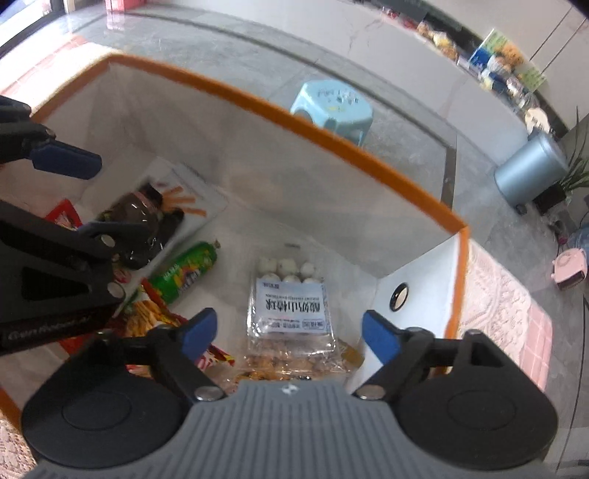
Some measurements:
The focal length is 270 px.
[request] How far off is point column 168, row 258 from whoever took this picture? No need to be exact. Tell me briefly.
[reply] Roughly 188 mm from the viewpoint.
[request] the depth at point column 173, row 267? No need to be exact. Tell me briefly.
[reply] It's roughly 183 mm from the lens.
[request] Compare the depth of point column 343, row 170 and point column 338, row 16. Which is farther? Tell me briefly.
[reply] Point column 338, row 16 lies farther out.
[request] What is the depth value of point column 360, row 227? No need to be exact. Tell me briefly.
[reply] The camera is 191 mm from point column 360, row 227.
[request] Work out how far point column 471, row 280 is from the camera's viewpoint. No need to be exact. Tell me briefly.
[reply] It's roughly 278 mm from the lens.
[request] How far back from the lens is point column 507, row 145? No need to be exact. Tell me briefly.
[reply] Roughly 1021 mm from the viewpoint.
[request] Tell me how far it is between point column 168, row 258 and point column 507, row 145. No need to be exact. Tell me briefly.
[reply] It comes to 1560 mm.
[request] Measure point column 173, row 267 to point column 338, row 16, straight line. No need to be exact. Tell me briefly.
[reply] Around 1388 mm, point to point.
